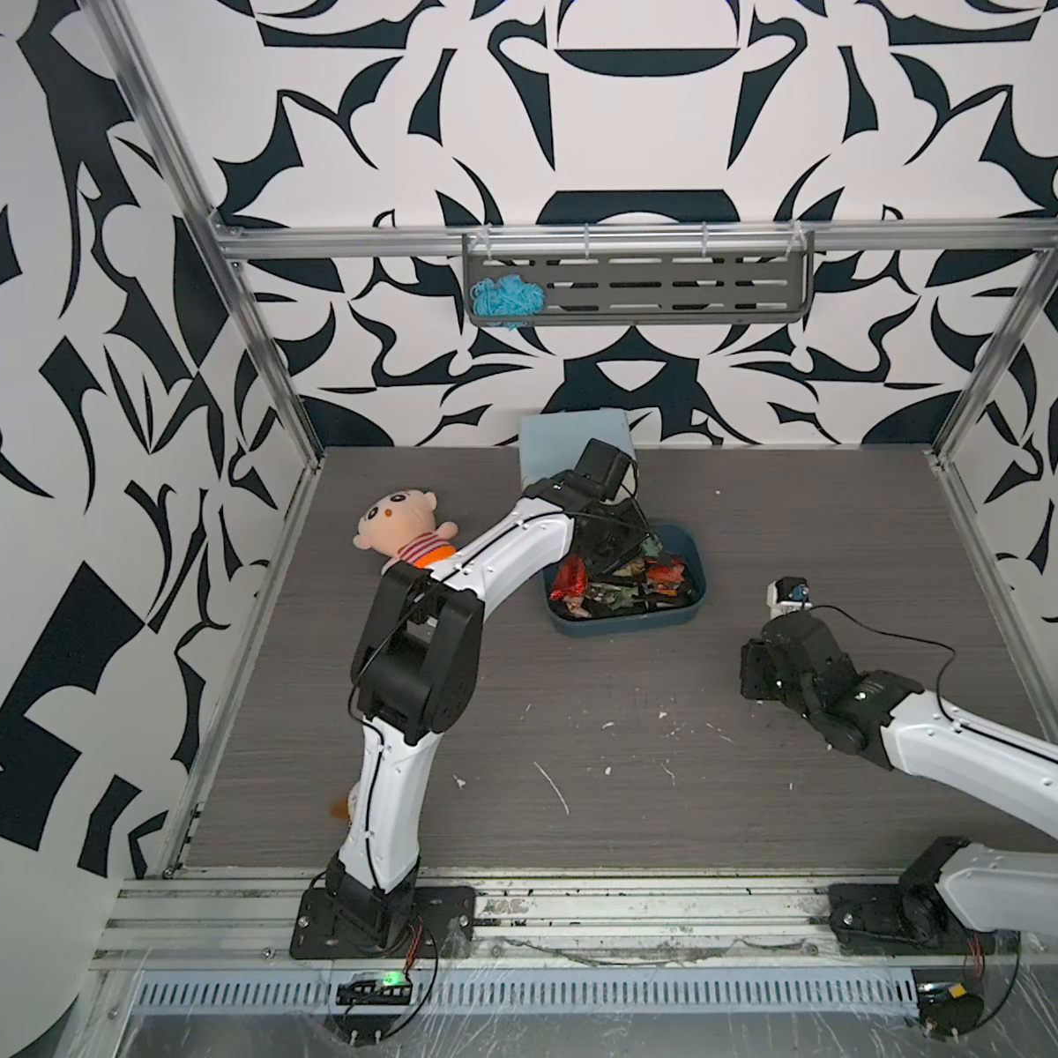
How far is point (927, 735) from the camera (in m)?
0.56
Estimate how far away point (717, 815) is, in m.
0.83
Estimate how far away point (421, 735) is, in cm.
56.2
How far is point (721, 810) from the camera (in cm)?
83.1
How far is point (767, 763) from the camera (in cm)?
87.9
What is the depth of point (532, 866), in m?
0.80
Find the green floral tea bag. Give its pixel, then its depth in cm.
(630, 597), 96.9 cm
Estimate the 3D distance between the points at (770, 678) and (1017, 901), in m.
0.29
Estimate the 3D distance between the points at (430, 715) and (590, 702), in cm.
40.5
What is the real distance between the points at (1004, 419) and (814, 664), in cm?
71.3
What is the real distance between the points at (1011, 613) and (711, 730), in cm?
55.3
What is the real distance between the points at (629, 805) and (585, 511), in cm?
39.5
